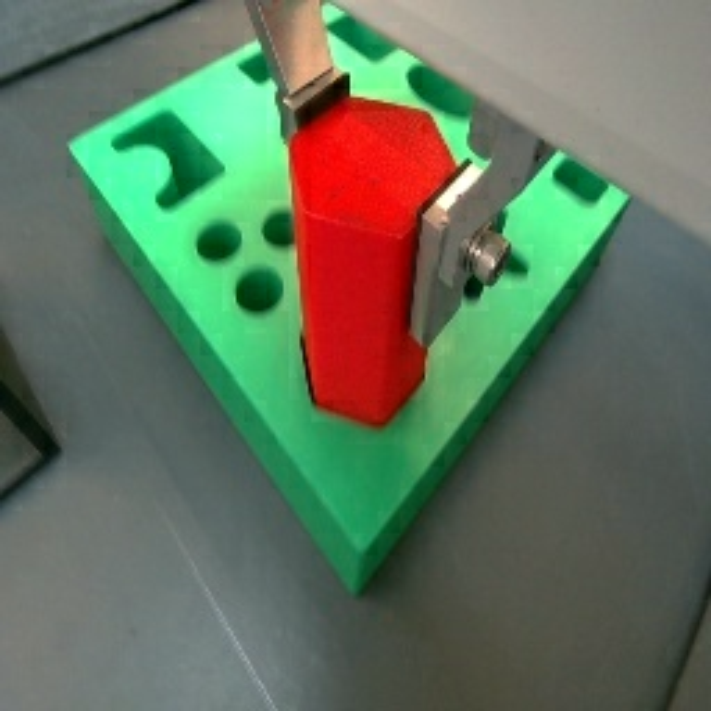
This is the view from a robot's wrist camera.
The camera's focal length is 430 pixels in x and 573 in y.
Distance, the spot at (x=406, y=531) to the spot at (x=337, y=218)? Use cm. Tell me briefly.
They're about 12.7 cm apart.

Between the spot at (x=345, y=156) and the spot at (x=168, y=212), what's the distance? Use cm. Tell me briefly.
Roughly 12.7 cm in a straight line.

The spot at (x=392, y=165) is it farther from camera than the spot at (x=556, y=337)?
no

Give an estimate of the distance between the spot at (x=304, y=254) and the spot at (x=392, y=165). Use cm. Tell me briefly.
3.1 cm

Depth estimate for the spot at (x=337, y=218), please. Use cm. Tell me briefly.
11.1 cm.

